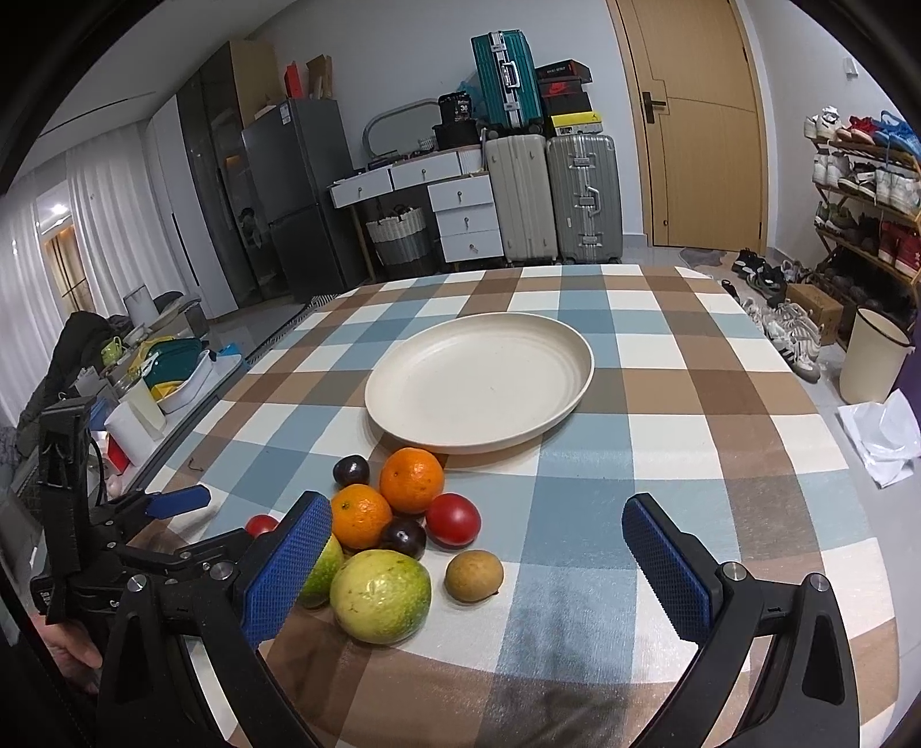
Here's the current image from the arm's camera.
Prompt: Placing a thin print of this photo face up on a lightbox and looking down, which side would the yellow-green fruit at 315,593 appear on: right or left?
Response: Left.

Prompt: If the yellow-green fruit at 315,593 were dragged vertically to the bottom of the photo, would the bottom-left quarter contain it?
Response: Yes.

